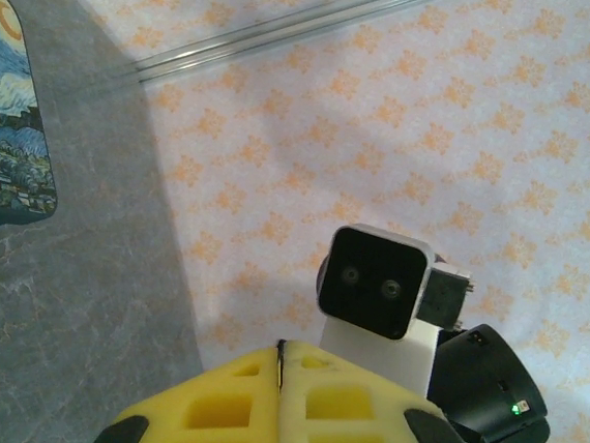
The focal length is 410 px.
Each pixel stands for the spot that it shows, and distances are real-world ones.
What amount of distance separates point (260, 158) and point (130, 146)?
226mm

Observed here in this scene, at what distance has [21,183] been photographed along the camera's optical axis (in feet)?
0.61

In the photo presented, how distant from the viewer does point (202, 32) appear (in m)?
0.69

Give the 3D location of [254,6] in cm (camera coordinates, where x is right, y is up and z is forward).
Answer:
(-6.8, 35.8, 66.6)

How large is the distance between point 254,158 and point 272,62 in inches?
7.19

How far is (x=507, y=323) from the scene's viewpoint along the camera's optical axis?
2.132ft

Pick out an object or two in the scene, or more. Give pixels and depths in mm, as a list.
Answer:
- key (278, 360): 81 mm

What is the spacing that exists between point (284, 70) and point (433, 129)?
0.923ft

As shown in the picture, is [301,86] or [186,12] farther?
[301,86]

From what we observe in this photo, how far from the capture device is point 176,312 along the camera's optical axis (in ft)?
1.82

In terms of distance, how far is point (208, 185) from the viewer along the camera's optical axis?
27.86 inches

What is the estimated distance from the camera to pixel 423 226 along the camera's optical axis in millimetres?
677

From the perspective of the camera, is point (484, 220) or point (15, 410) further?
point (484, 220)

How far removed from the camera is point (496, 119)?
69.4 centimetres

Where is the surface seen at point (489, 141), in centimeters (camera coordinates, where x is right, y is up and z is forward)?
(32.7, 13.5, 69.0)

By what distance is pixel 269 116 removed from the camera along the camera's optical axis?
71.8cm

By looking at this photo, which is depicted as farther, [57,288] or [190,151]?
[190,151]

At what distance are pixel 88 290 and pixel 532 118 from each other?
2.339ft
